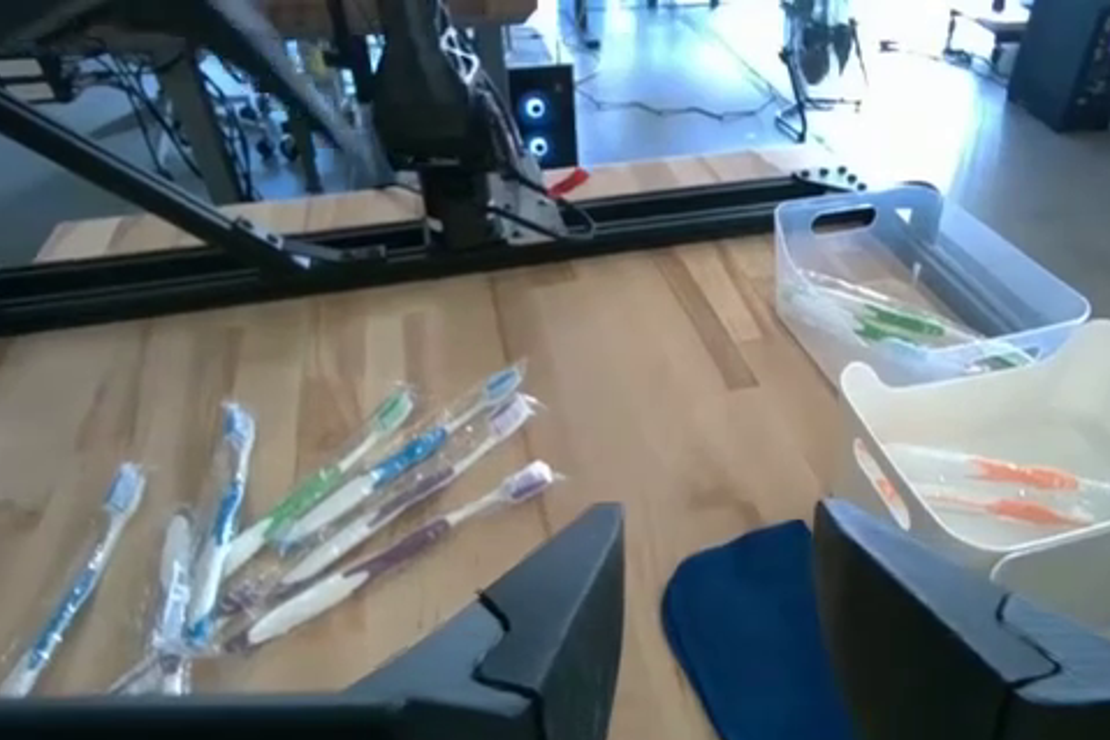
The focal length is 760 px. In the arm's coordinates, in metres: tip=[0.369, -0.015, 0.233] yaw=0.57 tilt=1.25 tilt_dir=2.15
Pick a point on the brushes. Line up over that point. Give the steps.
Brushes: pixel (323, 511)
Spot straight below the gripper: below the picture
Error right in the picture: about -0.213 m
Error up in the picture: about 0.222 m
Picture right, in the arm's axes = (cos(yaw), sin(yaw)) = (cos(0.57), sin(0.57)) = (0.842, 0.540)
Picture up, in the arm's axes = (-sin(yaw), cos(yaw)) = (-0.540, 0.842)
Move = error right * picture right + error up * picture up = -0.213 * (0.842, 0.540) + 0.222 * (-0.540, 0.842) = (-0.299, 0.072) m
New position = tip + move = (0.369, -0.015) + (-0.299, 0.072) = (0.070, 0.057) m
Distance to move = sqrt((-0.299)^2 + 0.072^2) = 0.308 m
Already lined up (within 0.02 m)? 0.308 >= 0.02, so no
